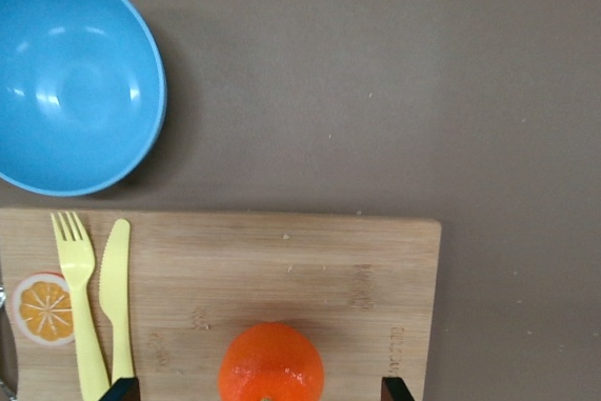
Prompt: Is the straight-line distance from the robot's fingertips to the cutting board at (351, 280) at most 7 centimeters? Return JSON.
Response: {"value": false}

Prompt: To put the orange at (271, 372) at the cutting board at (351, 280), which way in the frame must it move? Answer with up or down. Return JSON.
Response: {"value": "up"}

